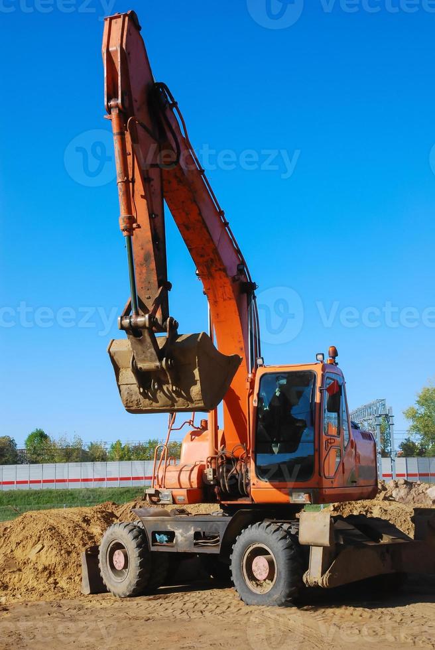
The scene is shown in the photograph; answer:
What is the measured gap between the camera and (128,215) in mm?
8594

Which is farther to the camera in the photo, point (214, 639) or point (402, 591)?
point (402, 591)

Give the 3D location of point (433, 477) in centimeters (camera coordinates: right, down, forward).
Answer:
(1088, 770, 3459)

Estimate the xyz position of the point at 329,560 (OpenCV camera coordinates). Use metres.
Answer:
(1.41, 2.97, 8.68)

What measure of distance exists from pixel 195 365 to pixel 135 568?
4.02m

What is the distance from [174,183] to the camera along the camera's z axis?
10.3 meters

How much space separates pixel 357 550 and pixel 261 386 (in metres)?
2.57

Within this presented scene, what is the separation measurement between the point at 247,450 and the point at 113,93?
5.34 metres

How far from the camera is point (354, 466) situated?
10.2 metres

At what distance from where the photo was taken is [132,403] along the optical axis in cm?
859

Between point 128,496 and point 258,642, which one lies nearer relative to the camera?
point 258,642

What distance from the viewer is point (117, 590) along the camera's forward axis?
1053cm

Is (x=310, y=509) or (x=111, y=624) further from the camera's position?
(x=310, y=509)

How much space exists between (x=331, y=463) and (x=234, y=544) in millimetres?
1752

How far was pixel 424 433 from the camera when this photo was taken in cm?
6312

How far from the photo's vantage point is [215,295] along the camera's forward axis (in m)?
11.0

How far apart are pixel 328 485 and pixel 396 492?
14.0 meters

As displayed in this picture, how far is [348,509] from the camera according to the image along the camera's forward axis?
49.8ft

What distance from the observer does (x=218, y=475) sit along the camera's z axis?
33.4 ft

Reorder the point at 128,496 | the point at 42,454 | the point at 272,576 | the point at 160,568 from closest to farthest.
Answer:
the point at 272,576
the point at 160,568
the point at 128,496
the point at 42,454

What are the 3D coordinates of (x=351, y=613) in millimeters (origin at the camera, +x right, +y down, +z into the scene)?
(1671, 3593, 8539)

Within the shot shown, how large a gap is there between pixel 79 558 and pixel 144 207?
306 inches

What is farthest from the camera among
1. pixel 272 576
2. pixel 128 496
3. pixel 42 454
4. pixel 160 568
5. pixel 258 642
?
pixel 42 454
